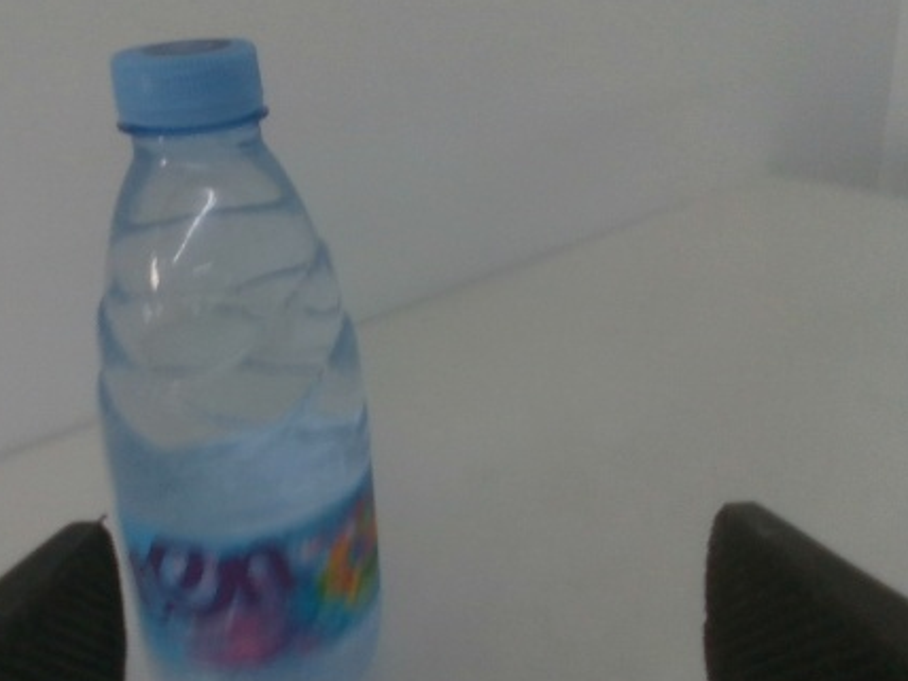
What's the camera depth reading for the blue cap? about 19.8 cm
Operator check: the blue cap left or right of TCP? left
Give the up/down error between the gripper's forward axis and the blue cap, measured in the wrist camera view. 5.0 cm up
